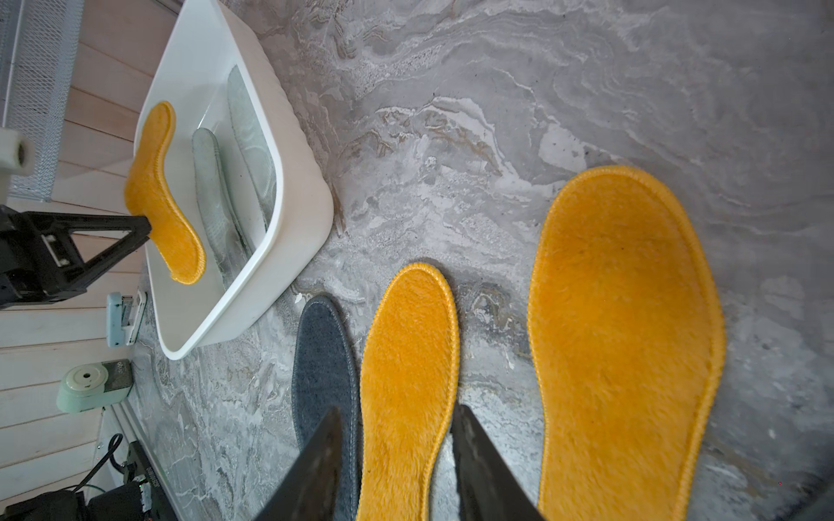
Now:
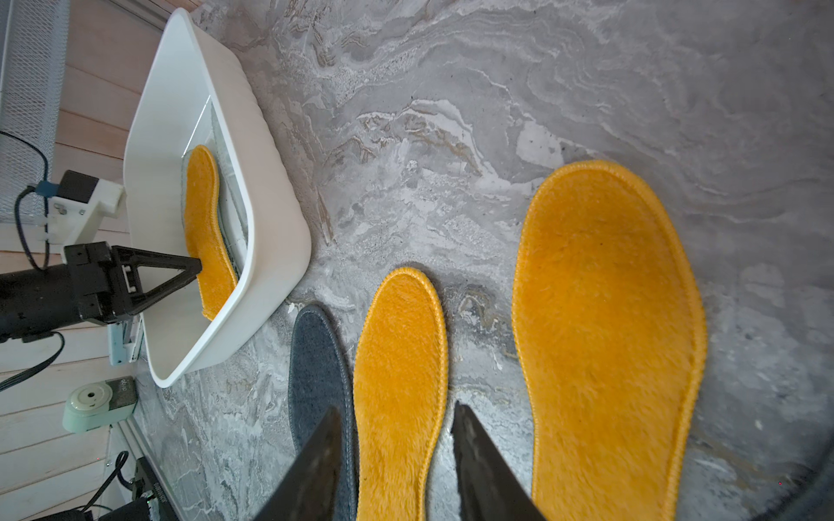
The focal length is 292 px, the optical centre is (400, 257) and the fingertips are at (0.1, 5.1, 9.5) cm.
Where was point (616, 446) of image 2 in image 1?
[629, 448]
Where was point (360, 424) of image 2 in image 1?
[366, 417]
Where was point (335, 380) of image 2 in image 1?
[342, 371]
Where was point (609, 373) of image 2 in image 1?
[624, 376]
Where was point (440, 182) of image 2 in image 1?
[459, 179]
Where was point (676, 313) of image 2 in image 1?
[695, 320]
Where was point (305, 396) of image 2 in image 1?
[309, 386]
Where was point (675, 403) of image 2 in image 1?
[690, 408]
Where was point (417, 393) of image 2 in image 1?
[426, 388]
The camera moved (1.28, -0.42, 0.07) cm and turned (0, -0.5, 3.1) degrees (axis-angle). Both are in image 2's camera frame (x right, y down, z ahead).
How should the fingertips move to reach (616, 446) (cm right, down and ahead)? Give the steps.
Same point in image 1: (629, 448)
Lens distortion: small
Corrected for the turn = (629, 448) rotated by (0, 0.5, -3.1) degrees = (643, 437)
Parallax in x = 643 − 616 = 27 px
Pixels from centre = 643 − 400 = 243 px
Depth = (focal length × move right − pixels from centre × move ahead) ÷ parallax = (292 × 1.28 − 243 × 0.07) ÷ 27 = (373.76 − 17.01) ÷ 27 = 356.75 ÷ 27 = 13.2 cm
Right of the camera ≈ 9.8 cm
Down from the camera ≈ 8.0 cm
From the fingertips = (right, down, depth) − fingertips = (9.8, 8.0, 13.2) − (0.1, 5.1, 9.5) = (9.7, 2.9, 3.7) cm
Between the fingers? no
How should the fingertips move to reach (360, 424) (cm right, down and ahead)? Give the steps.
Same point in image 1: (366, 417)
Lens distortion: small
Corrected for the turn = (366, 417) rotated by (0, 0.5, -3.1) degrees = (377, 418)
Parallax in x = 377 − 360 = 17 px
Pixels from centre = 377 − 400 = -23 px
Depth = (focal length × move right − pixels from centre × move ahead) ÷ parallax = (292 × 1.28 − (-23) × 0.07) ÷ 17 = (373.76 − (-1.61)) ÷ 17 = 375.37 ÷ 17 = 22.1 cm
Right of the camera ≈ -3.0 cm
Down from the camera ≈ 11.9 cm
From the fingertips = (right, down, depth) − fingertips = (-3.0, 11.9, 22.1) − (0.1, 5.1, 9.5) = (-3.1, 6.8, 12.6) cm
Between the fingers? no
